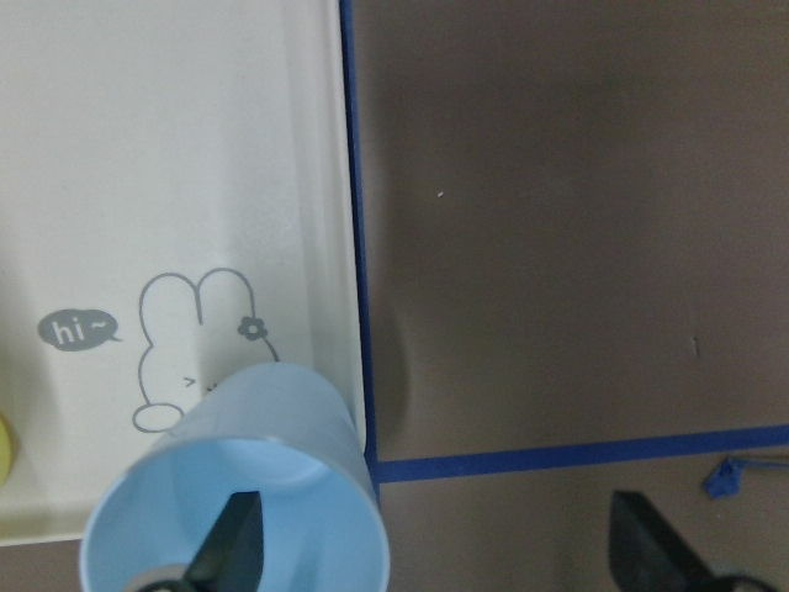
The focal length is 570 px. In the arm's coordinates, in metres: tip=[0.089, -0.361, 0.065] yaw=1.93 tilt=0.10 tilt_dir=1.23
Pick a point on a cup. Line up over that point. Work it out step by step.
Cup: pixel (273, 432)
Going straight down, the gripper lands at: (415, 408)
Offset right in the image ≈ -0.046 m
Offset up in the image ≈ 0.023 m (as if seen from straight overhead; perspective puts the point's pixel below the landing spot)
Image right, in the arm's axes = (cos(yaw), sin(yaw)) = (cos(1.93), sin(1.93)) = (-0.352, 0.936)
Image up, in the arm's axes = (-sin(yaw), cos(yaw)) = (-0.936, -0.352)
Move = offset right × image right + offset up × image up = -0.046 × (-0.352, 0.936) + 0.023 × (-0.936, -0.352) = (-0.005, -0.051) m
New position = tip + move = (0.089, -0.361) + (-0.005, -0.051) = (0.084, -0.412) m
Length of the move = √((-0.005)² + (-0.051)²) = 0.051 m
Lined up to begin with (within 0.02 m)? 0.051 ≥ 0.02, so no
